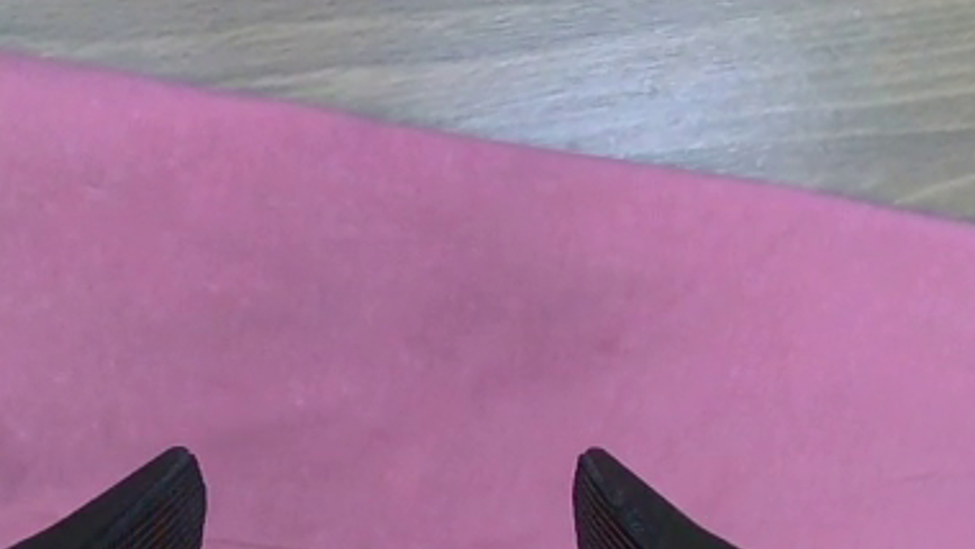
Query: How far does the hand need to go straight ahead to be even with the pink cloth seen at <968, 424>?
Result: 7.0 centimeters.
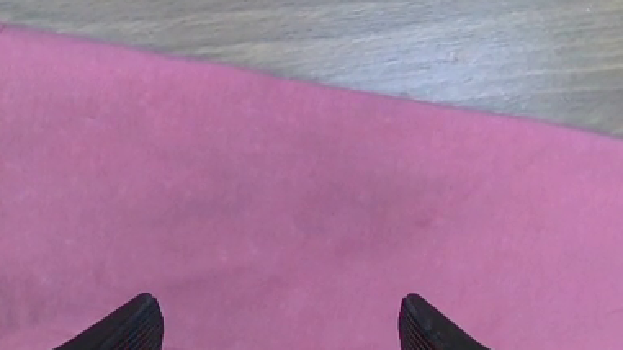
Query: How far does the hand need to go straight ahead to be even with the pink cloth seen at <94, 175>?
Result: 6.9 centimeters.
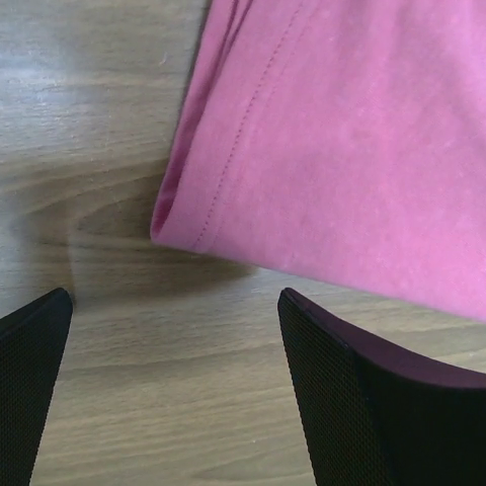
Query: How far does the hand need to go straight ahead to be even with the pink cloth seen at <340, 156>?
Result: 4.1 centimeters.
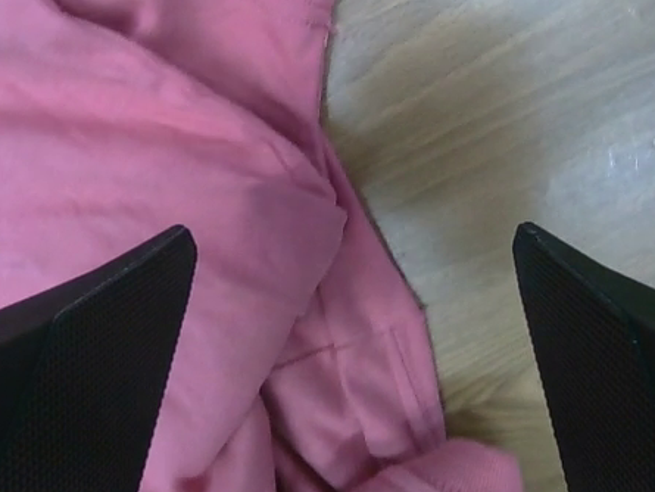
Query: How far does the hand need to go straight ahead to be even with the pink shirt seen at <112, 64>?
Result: 5.9 centimeters.
